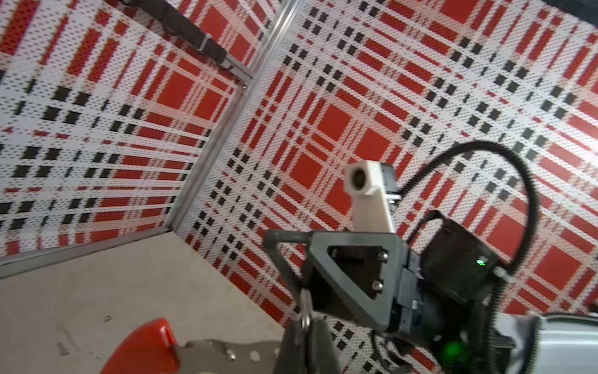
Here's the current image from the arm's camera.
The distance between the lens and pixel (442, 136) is 0.68 meters.
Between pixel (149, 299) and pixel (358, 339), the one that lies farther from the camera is pixel (358, 339).
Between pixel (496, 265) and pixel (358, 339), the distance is 0.57 meters.
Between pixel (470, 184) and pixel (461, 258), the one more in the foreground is pixel (461, 258).
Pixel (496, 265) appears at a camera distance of 0.26 meters.
